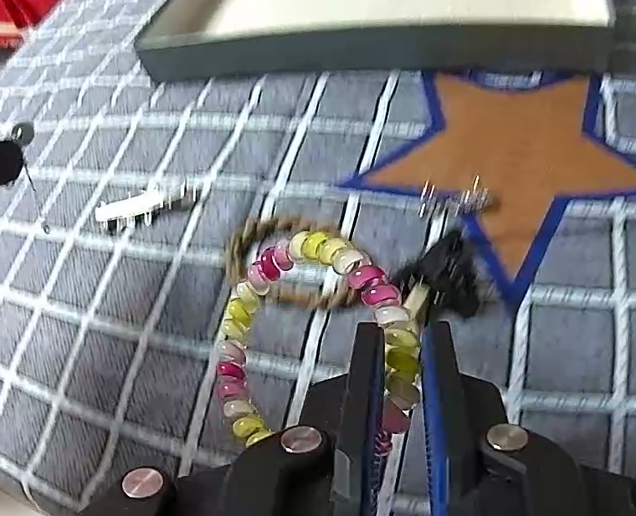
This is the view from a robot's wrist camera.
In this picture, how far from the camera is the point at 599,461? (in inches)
I'd say 5.9 inches.
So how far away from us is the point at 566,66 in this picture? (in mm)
Roughly 238 millimetres from the viewpoint.
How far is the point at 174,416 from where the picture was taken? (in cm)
20.1 centimetres.
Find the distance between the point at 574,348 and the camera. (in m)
0.172 metres, roughly.
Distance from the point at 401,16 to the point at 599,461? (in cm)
Just about 27.3 centimetres.
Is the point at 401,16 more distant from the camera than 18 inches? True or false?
false
